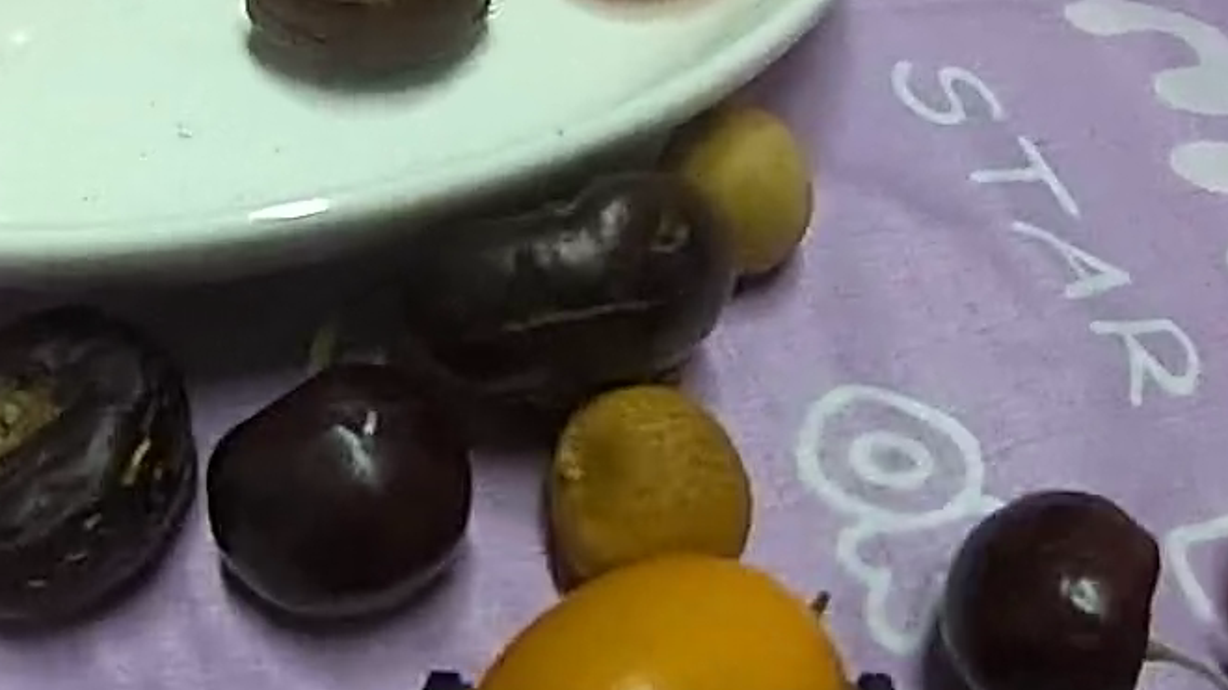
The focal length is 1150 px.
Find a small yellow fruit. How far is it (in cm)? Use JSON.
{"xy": [648, 477], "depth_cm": 12.7}
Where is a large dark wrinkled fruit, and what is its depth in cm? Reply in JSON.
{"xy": [38, 477], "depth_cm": 11.5}
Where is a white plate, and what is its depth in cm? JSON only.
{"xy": [58, 99], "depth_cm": 16.6}
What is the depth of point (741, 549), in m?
0.13
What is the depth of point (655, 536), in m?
0.13
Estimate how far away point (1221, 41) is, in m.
0.23
